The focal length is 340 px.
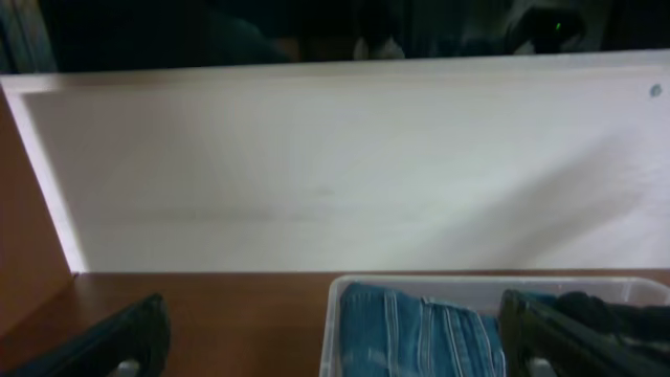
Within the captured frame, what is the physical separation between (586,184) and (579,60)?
0.705ft

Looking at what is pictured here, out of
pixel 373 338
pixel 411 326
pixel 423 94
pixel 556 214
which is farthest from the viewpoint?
pixel 556 214

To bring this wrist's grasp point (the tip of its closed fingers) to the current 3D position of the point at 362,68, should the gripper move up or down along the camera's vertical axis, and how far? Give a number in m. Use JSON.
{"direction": "up", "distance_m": 0.227}

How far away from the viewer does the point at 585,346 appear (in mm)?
63

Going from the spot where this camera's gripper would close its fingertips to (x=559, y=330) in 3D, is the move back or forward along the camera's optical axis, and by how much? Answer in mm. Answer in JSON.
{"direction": "back", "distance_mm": 25}

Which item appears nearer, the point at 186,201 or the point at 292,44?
the point at 292,44

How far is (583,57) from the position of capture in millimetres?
529

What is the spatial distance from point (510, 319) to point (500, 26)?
0.60m

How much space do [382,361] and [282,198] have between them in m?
0.38

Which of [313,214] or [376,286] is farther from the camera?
[313,214]

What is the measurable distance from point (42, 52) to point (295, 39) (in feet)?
1.50

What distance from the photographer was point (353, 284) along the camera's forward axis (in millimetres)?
416

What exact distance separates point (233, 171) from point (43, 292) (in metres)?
0.43

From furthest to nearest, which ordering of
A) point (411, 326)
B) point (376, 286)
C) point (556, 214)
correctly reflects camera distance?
point (556, 214), point (376, 286), point (411, 326)

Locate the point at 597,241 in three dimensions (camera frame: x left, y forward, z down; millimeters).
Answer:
(-491, 636, 98)

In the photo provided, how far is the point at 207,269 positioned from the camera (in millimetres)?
699

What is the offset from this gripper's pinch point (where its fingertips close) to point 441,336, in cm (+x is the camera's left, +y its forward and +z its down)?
(-11.4, 27.4, 12.7)

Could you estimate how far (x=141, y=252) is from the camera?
69.2 centimetres

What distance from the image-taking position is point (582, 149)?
573mm

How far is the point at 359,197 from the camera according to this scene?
62.4 cm

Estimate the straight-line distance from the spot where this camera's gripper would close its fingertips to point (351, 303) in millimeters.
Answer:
296

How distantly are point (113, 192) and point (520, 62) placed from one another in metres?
0.76

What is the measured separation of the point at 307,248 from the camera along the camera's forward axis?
66.9 centimetres

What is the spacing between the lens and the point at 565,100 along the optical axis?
0.55 metres

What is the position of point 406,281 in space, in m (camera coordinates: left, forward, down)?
(-0.087, 0.427, 0.115)

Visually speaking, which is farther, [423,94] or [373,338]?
[423,94]

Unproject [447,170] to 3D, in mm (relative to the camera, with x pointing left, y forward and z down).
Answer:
(-193, 597, -34)
